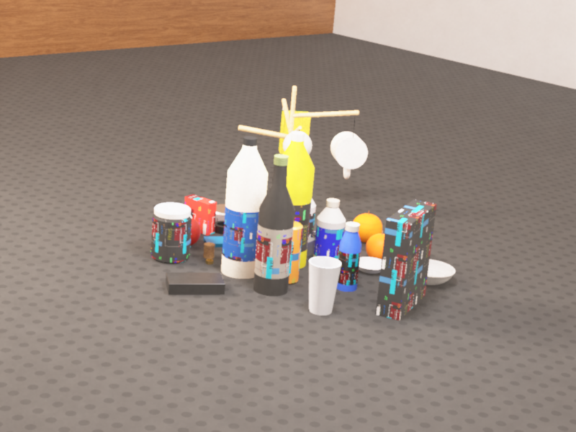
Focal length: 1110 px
Where along the depth axis is the bottle located at (349, 258), counting from the camera, in m? Use a full sentence.
Answer:
The distance from the camera to the bottle located at (349, 258) comes out to 2.41 metres.
Estimate the real-world distance between the bottle located at (349, 258) and the cup located at (322, 284). I need it in m. Reply in plain English.
Answer:
Straight-line distance, the bottle located at (349, 258) to the cup located at (322, 284): 0.16 metres.
Distance between the surface at (326, 268) and the surface at (333, 281) please
I need it in m. Use a full sentence.
Answer:
The direct distance between the surface at (326, 268) and the surface at (333, 281) works out to 0.04 metres.
camera to the cup located at (322, 284) distance pls
I need it in m. Use a full sentence.
Answer:
The cup located at (322, 284) sits 2.27 metres from the camera.
